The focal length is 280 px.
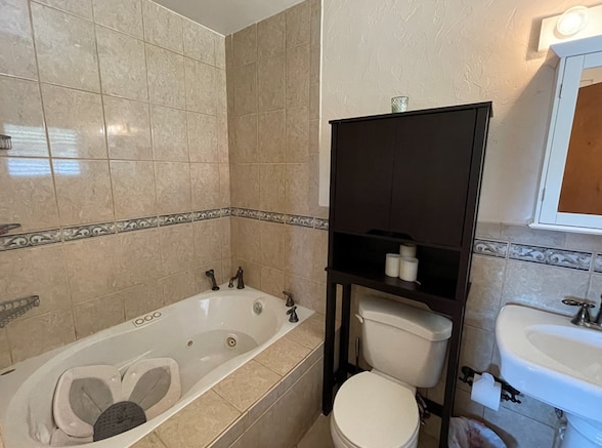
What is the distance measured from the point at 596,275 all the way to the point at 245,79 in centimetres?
204

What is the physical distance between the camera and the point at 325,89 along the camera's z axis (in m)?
1.58

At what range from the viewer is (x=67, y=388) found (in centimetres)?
133

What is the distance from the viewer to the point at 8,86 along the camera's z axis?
115cm

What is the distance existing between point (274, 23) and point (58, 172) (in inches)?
56.9

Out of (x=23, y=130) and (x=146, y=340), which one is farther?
(x=146, y=340)

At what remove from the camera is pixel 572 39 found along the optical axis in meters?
0.97

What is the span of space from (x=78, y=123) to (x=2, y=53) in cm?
34

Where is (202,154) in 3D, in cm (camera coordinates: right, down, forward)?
(-68, -48, 191)

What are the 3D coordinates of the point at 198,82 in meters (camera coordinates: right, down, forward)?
(-0.68, -0.94, 1.83)

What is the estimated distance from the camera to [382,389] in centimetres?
133

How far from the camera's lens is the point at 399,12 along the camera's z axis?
131 centimetres

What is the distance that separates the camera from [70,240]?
4.58 feet

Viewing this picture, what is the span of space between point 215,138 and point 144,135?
0.49 meters

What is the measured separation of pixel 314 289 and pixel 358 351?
44 centimetres

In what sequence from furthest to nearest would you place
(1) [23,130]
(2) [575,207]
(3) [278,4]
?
(3) [278,4]
(1) [23,130]
(2) [575,207]

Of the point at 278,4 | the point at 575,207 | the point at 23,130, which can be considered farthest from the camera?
the point at 278,4

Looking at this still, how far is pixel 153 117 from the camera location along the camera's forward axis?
1627 millimetres

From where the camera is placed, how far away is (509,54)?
1.11 meters

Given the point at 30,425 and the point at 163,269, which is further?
the point at 163,269

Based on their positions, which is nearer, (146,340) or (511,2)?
(511,2)

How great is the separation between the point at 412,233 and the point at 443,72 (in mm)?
725

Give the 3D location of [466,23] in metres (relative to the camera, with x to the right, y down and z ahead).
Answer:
(0.68, -0.83, 1.17)
